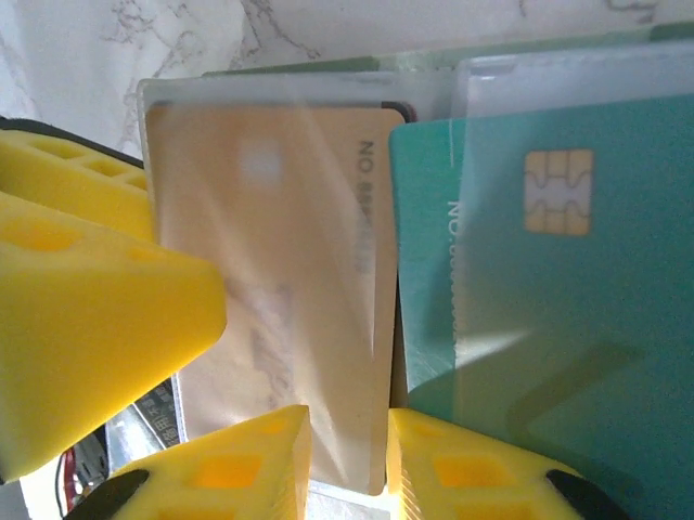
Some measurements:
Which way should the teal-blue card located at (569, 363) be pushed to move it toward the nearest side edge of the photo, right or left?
Right.
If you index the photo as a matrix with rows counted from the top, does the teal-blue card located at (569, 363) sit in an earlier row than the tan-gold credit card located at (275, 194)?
No.
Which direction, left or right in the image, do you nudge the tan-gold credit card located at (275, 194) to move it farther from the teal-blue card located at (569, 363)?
Left.
